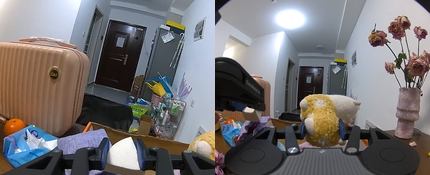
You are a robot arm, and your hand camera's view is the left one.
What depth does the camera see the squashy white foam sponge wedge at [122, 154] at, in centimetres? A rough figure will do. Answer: The camera is 13 centimetres from the squashy white foam sponge wedge at [122, 154].
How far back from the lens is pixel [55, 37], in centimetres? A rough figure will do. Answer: I'd estimate 253 centimetres.
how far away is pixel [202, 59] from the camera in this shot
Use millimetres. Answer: It's 1581 millimetres away.
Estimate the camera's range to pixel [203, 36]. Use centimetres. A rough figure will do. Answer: I'd estimate 164 centimetres.
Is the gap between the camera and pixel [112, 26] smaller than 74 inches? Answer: No
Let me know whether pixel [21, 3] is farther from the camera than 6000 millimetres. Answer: No
